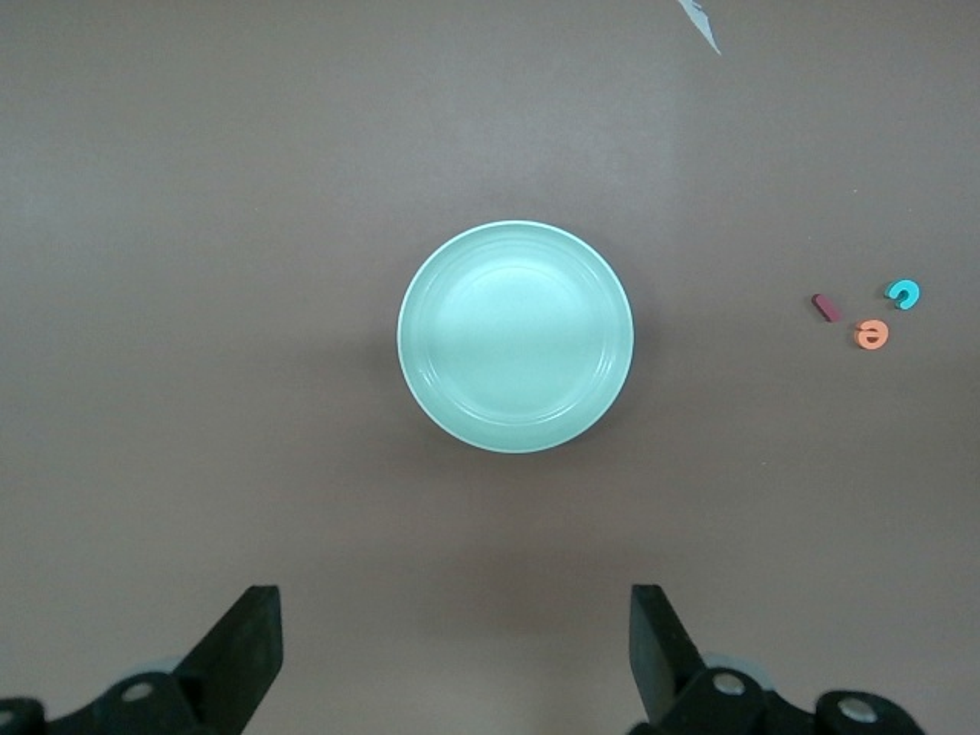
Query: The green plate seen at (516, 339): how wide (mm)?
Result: ~199 mm
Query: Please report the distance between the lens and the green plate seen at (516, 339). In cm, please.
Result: ~51.6 cm
